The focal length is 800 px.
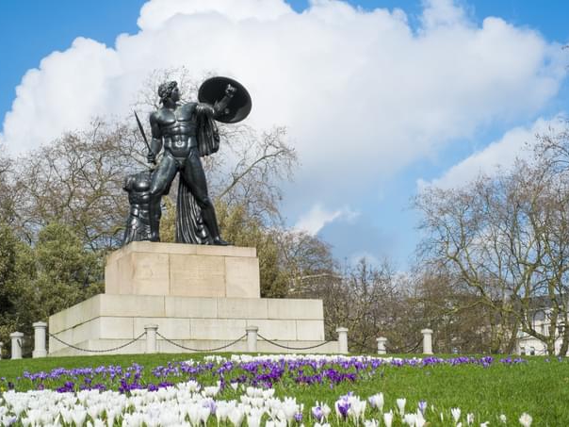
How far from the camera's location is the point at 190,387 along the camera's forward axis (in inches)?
291

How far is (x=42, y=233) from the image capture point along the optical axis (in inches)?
1436

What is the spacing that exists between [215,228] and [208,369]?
10439 mm

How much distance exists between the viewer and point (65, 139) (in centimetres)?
4147

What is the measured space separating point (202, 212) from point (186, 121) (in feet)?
8.16

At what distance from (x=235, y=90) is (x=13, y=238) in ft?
53.3

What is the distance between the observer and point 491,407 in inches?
268

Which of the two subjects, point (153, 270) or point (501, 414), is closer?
point (501, 414)

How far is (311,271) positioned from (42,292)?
18172 millimetres

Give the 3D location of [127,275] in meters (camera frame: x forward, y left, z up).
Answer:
(20.55, 4.03, -1.60)

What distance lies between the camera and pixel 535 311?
118ft

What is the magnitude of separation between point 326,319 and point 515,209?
12.8 metres

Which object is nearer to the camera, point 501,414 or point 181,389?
point 501,414

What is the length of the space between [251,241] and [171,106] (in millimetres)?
13150

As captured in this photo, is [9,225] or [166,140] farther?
[9,225]

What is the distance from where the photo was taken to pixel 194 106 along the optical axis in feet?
70.4

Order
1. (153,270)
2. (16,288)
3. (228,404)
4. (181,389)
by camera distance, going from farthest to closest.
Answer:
(16,288) > (153,270) > (181,389) > (228,404)

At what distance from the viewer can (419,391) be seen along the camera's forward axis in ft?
27.2

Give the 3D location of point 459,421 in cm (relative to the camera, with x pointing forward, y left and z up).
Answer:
(583, -128, -152)

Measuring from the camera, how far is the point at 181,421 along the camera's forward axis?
15.9 feet

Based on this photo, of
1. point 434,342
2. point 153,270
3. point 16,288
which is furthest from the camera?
point 434,342

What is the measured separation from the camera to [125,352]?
760 inches

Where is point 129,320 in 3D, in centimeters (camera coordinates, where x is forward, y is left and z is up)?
(1952, 378, -260)
